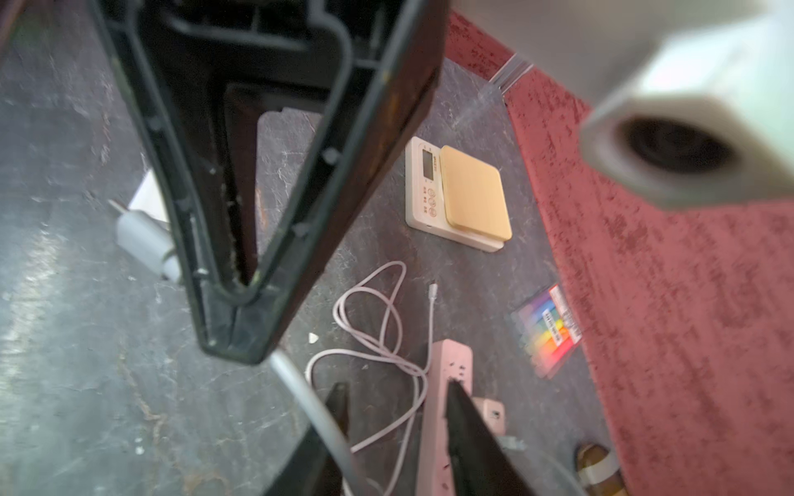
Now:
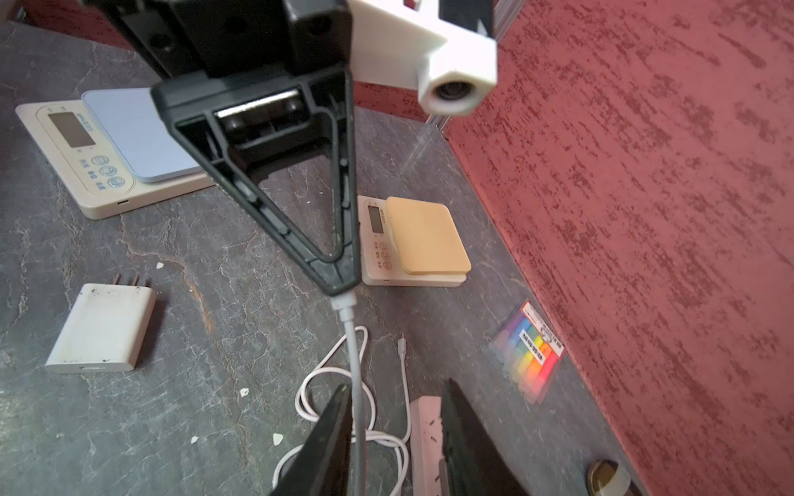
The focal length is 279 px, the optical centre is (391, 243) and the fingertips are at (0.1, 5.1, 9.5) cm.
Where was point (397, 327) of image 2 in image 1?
[431, 273]
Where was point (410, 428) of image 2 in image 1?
[430, 363]
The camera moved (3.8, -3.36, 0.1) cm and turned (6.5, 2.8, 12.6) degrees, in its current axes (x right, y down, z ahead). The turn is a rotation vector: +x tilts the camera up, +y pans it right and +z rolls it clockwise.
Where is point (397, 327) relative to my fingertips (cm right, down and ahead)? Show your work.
Same point in image 1: (431, 273)
Lens distortion: small
With the camera's turn undone = (431, 273) rotated by (-6.5, -2.8, -12.6) degrees = (427, 297)
Parallax in x = 427 - 397 = 30 px
Pixels from centre = 427 - 391 = 36 px
Depth = (focal length × move right - pixels from centre × move ahead) / parallax = (279 × 3.8 - 36 × 0.1) / 30 = (1060.2 - 3.6) / 30 = 1056.6 / 30 = 35.2 cm
Right of the camera ≈ 0.7 cm
Down from the camera ≈ 9.9 cm
From the fingertips = (right, down, depth) - fingertips = (0.7, 9.9, 35.2) - (0.1, 5.1, 9.5) = (0.6, 4.8, 25.7) cm
Between the fingers? no
